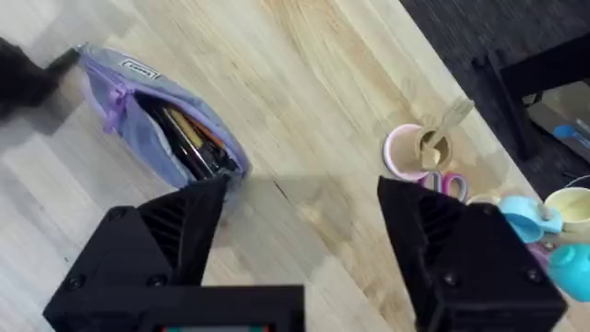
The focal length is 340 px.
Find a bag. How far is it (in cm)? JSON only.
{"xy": [172, 130], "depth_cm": 39.5}
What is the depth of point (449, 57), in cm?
153.0
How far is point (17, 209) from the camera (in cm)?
38.7
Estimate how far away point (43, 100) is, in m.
0.399
